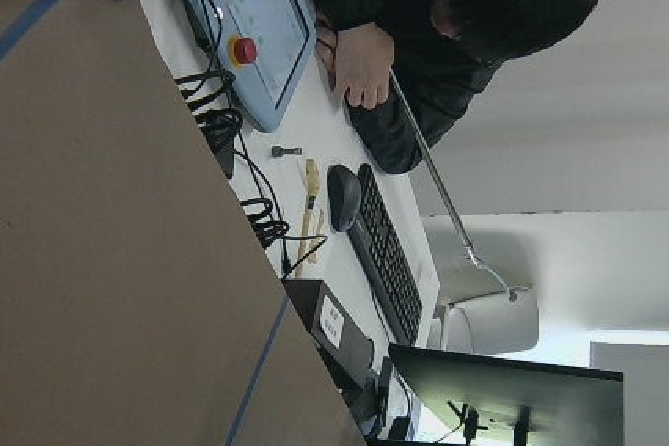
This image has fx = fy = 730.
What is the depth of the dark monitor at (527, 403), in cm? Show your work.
Actual size ≈ 31.0 cm
Edge pixels: (413, 389), (622, 416)
Apparent size = √((622 − 413)² + (416 − 389)²) = 211 px
Depth = focal length × actual size ÷ apparent size = 730 × 31.0 ÷ 211 = 107.3 cm
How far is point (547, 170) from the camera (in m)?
2.381
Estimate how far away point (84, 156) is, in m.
0.513
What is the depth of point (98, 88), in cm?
52.5
